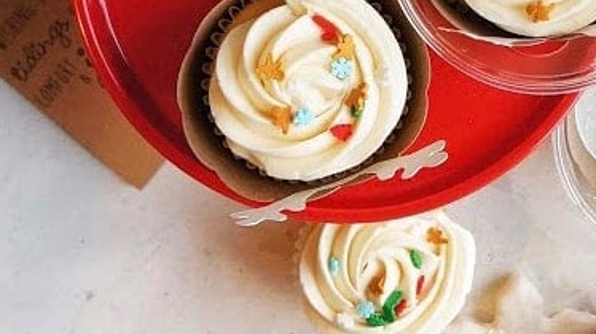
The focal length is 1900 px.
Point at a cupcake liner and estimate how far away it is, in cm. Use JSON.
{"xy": [252, 7], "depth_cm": 61.7}
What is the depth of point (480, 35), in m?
0.61
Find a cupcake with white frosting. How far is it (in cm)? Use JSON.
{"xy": [301, 80], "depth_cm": 59.2}
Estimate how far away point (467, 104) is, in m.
0.65
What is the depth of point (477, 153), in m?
0.65
